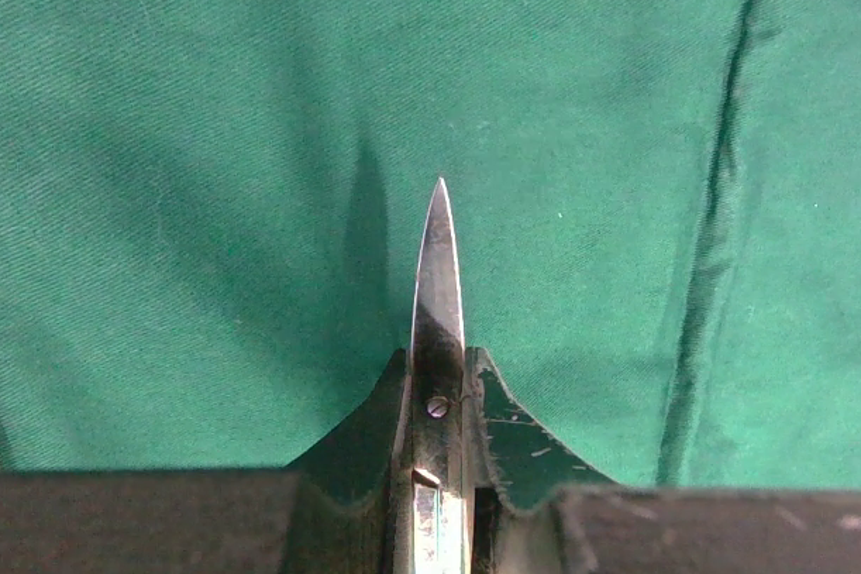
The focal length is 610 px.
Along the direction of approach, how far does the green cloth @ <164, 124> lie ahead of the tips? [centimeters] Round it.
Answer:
I'd say 1 centimeter.
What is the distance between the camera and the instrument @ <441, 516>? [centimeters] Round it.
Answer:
The instrument @ <441, 516> sits about 12 centimeters away.
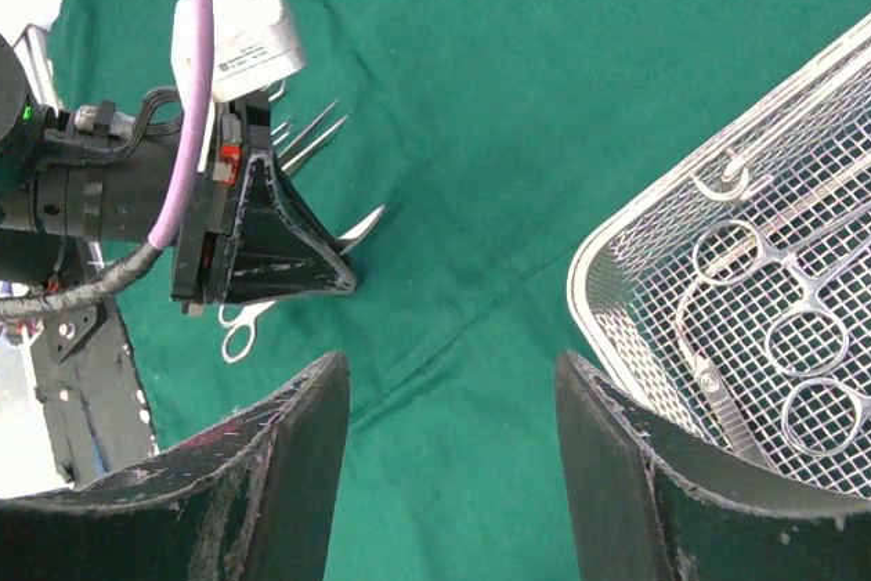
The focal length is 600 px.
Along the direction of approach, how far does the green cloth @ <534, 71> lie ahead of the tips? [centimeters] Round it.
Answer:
I'd say 23 centimeters.
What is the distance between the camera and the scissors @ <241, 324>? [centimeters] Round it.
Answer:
The scissors @ <241, 324> sits about 41 centimeters away.
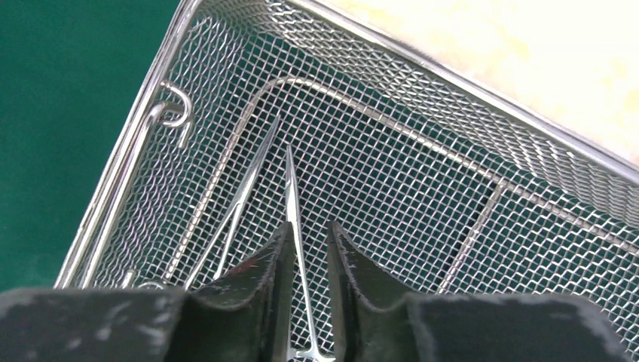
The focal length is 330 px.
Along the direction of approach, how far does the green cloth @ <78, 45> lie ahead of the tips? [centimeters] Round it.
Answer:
I'd say 12 centimeters.
